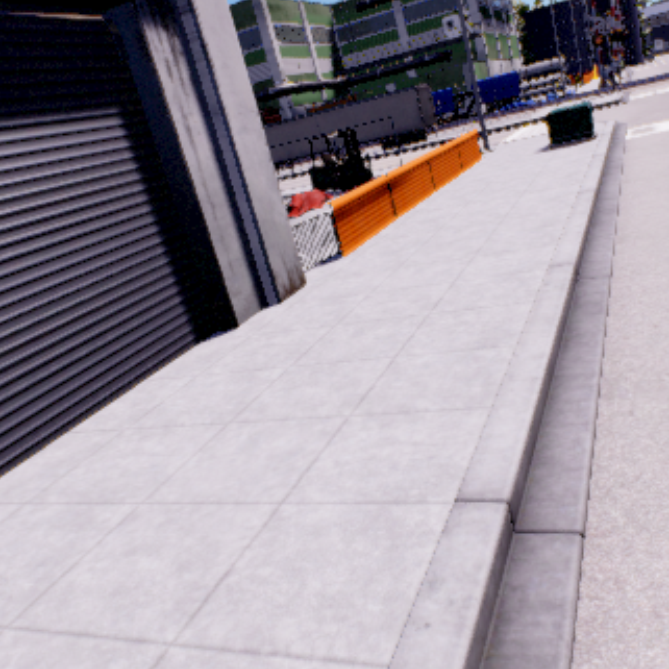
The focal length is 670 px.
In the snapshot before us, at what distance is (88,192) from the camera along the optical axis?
7805 mm

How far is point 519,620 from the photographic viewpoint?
333 centimetres

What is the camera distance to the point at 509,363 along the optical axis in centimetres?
582

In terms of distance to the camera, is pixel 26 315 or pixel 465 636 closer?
pixel 465 636

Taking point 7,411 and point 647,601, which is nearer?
point 647,601

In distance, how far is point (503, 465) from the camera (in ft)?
14.1

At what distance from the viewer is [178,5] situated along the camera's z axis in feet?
29.8

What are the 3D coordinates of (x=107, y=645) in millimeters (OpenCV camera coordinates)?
(-1220, 1679, 3773)

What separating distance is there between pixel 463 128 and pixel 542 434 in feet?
153

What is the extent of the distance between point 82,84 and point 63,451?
13.8ft

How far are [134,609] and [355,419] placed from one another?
227cm

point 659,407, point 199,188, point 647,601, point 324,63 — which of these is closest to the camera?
point 647,601

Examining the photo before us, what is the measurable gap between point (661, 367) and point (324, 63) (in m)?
72.0

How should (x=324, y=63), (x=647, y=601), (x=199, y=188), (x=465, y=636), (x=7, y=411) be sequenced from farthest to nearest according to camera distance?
(x=324, y=63)
(x=199, y=188)
(x=7, y=411)
(x=647, y=601)
(x=465, y=636)

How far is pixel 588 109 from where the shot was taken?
20.0m

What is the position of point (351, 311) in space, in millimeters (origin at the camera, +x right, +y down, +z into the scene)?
(243, -318, 8805)

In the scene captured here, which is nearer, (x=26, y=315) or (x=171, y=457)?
(x=171, y=457)

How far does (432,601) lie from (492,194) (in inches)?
509

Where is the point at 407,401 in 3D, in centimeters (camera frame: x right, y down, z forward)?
(64, 56, 568)

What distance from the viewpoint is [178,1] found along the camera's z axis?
9.07m

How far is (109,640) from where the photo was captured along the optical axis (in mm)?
3802

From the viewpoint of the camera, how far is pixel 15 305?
22.5 feet

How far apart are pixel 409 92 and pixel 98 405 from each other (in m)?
39.5
